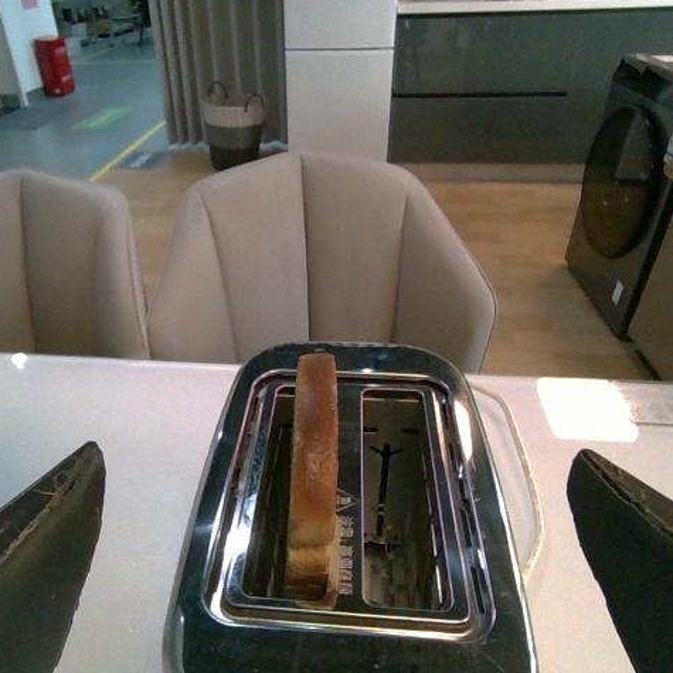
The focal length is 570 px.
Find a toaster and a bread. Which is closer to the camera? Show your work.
Toaster: at (404, 421), depth: about 36.5 cm
Bread: at (315, 424), depth: about 25.7 cm
Comparison: 25.7 < 36.5
Answer: bread
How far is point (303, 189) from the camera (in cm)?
85.0
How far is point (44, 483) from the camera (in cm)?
8.5
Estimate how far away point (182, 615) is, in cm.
23.5
